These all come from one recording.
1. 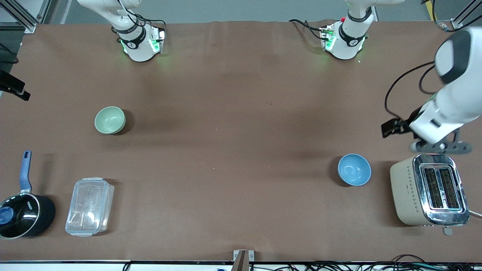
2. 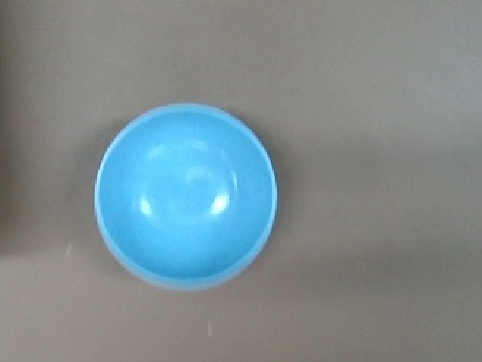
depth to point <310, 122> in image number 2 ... 48.3cm
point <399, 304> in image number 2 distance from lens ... 49.8cm
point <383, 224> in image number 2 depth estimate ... 49.3cm
